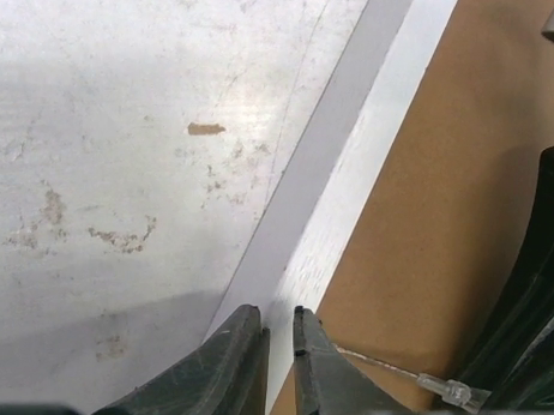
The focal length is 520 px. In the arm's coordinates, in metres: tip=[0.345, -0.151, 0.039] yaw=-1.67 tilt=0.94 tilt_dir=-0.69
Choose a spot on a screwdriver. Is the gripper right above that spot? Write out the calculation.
Screwdriver: pixel (464, 396)
Where the gripper would land: (223, 297)
Gap right in the image ≈ 0.089 m
Gap up in the image ≈ -0.045 m
Image right, in the arm's axes = (cos(yaw), sin(yaw)) = (cos(-1.67), sin(-1.67)) = (-0.099, -0.995)
Image up, in the arm's axes = (-sin(yaw), cos(yaw)) = (0.995, -0.099)
Move = gap right · image right + gap up · image up = 0.089 · (-0.099, -0.995) + (-0.045) · (0.995, -0.099) = (-0.054, -0.084) m
Goal = tip + move = (0.345, -0.151) + (-0.054, -0.084) = (0.291, -0.235) m
Distance to move = √((-0.054)² + (-0.084)²) = 0.100 m
Lined up (within 0.02 m)? 0.100 ≥ 0.02, so no
